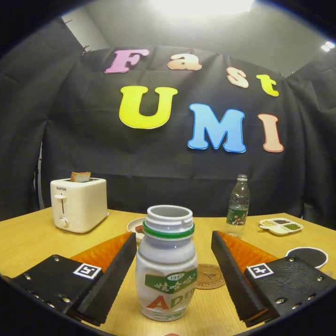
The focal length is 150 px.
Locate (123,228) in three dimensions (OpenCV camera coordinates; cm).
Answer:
(-13.6, 20.7, 41.1)

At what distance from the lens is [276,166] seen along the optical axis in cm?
76.4

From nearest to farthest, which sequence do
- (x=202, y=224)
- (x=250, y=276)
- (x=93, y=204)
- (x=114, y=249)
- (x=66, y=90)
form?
(x=250, y=276), (x=114, y=249), (x=93, y=204), (x=202, y=224), (x=66, y=90)

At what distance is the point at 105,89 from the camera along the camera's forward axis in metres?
0.719

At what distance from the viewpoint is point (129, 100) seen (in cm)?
73.0

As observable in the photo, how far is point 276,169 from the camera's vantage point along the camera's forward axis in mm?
762

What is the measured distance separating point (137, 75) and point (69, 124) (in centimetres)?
50.7

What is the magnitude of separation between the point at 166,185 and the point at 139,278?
604 mm

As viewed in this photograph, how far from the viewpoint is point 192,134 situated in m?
0.743

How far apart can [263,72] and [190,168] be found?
114.4 centimetres

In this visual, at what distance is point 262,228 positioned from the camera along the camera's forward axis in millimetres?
406

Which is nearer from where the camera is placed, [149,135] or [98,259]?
[98,259]

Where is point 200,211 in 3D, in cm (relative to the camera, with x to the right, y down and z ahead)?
(16.0, 24.3, 71.1)

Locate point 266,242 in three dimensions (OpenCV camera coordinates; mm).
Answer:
(274, 237, 314)

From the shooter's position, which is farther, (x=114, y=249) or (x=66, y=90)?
(x=66, y=90)

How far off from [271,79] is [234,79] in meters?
0.420

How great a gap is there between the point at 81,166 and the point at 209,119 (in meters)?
0.714

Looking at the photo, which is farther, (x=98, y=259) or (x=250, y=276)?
(x=98, y=259)

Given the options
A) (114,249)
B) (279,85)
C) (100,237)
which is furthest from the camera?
(279,85)

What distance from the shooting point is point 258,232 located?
0.379 meters

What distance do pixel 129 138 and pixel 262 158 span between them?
0.734 m

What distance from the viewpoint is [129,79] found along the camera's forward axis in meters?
0.741

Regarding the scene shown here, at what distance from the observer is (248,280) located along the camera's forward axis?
2.15 inches
